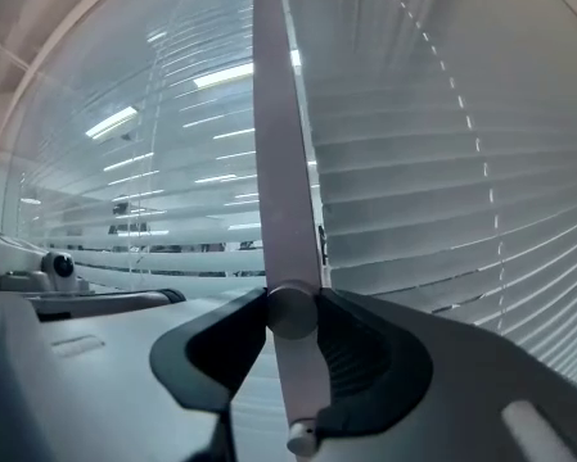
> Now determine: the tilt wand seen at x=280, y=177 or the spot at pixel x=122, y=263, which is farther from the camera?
spot at pixel x=122, y=263
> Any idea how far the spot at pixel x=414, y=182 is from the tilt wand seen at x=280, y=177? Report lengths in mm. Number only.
110
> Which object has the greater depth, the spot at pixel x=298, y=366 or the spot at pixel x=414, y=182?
spot at pixel x=414, y=182
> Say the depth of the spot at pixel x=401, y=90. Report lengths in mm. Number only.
134
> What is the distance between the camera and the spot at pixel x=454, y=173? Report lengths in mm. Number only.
130
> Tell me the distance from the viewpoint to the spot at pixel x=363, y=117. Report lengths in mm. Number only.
141
